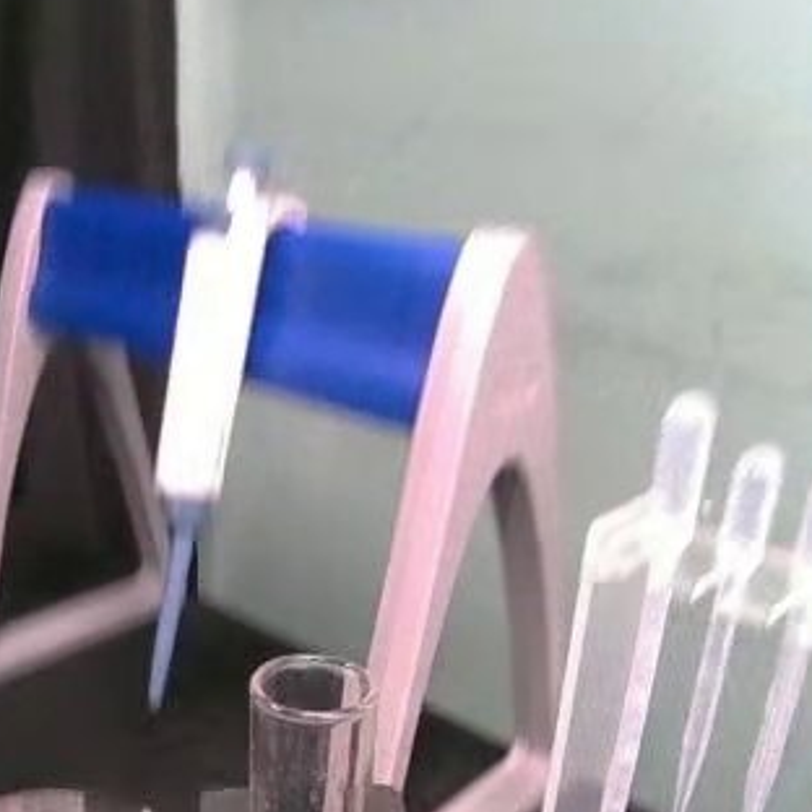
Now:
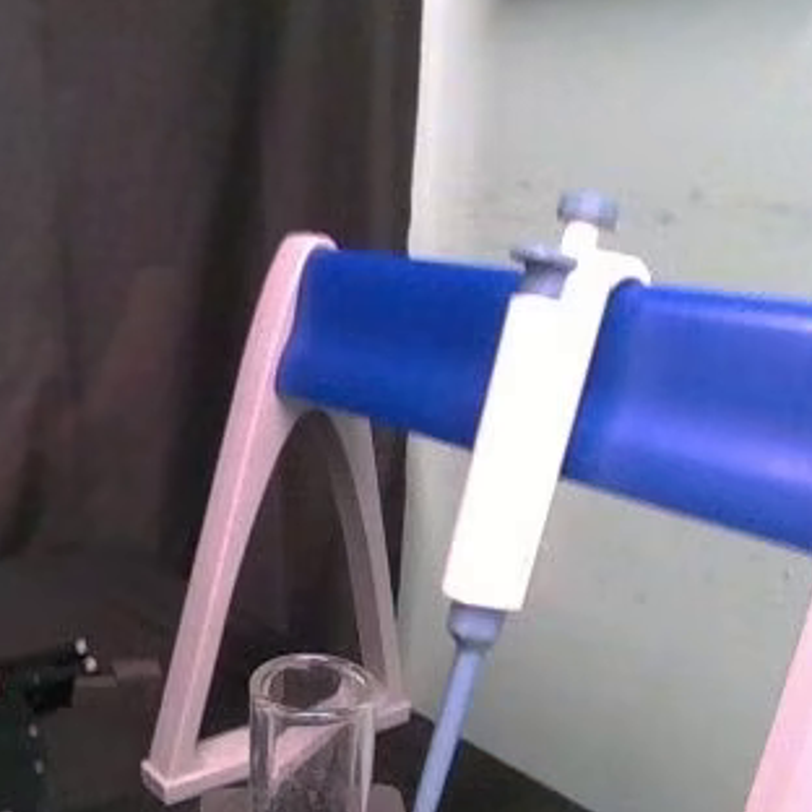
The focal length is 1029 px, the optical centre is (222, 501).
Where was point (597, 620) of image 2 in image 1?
[366, 502]
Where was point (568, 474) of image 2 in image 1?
[256, 377]
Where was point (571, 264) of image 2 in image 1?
[233, 209]
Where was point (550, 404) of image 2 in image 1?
[226, 325]
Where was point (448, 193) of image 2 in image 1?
[214, 117]
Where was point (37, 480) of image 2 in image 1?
out of view
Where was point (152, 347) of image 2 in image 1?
out of view
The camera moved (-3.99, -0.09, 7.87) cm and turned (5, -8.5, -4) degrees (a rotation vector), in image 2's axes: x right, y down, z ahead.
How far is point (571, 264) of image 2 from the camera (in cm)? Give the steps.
In image 1: (233, 209)
Lens distortion: small
Corrected for the turn = (233, 209) rotated by (-5, 8.5, 4) degrees = (402, 307)
Parallax in x = 402 - 571 = -169 px
Pixels from centre = 402 - 222 = 180 px
Depth = (focal length * move right - pixels from centre * move ahead) / parallax = (1029 * (-3.99) - 180 * 7.87) / (-169) = (-4105.71 - 1416.6) / (-169) = -5522.31 / (-169) = 32.7 cm
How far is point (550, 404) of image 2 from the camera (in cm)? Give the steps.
In image 1: (226, 325)
Lens distortion: small
Corrected for the turn = (226, 325) rotated by (-5, 8.5, 4) degrees = (388, 421)
Parallax in x = 388 - 550 = -162 px
Pixels from centre = 388 - 222 = 166 px
Depth = (focal length * move right - pixels from centre * move ahead) / parallax = (1029 * (-3.99) - 166 * 7.87) / (-162) = (-4105.71 - 1306.42) / (-162) = -5412.13 / (-162) = 33.4 cm
